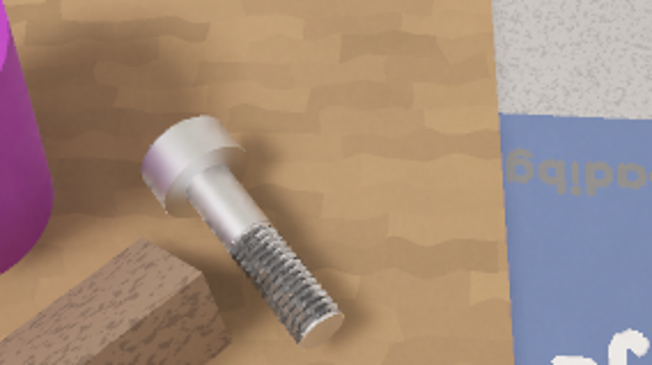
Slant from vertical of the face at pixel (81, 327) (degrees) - 45°
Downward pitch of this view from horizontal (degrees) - 59°
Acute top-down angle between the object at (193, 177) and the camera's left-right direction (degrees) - 54°
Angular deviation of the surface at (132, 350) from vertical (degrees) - 0°
